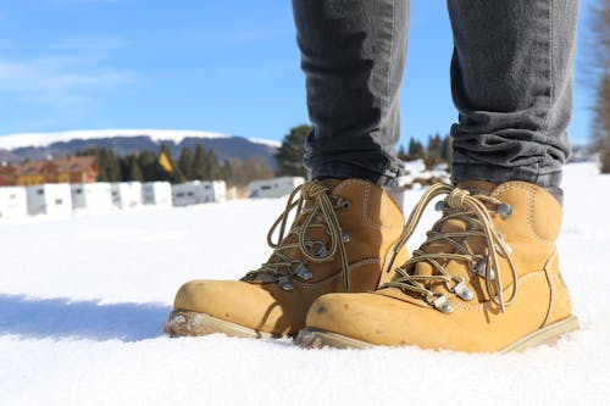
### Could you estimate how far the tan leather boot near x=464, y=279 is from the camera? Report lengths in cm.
92.7 cm

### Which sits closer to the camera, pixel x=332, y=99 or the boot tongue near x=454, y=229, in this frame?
the boot tongue near x=454, y=229

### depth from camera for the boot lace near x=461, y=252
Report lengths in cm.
94.4 cm

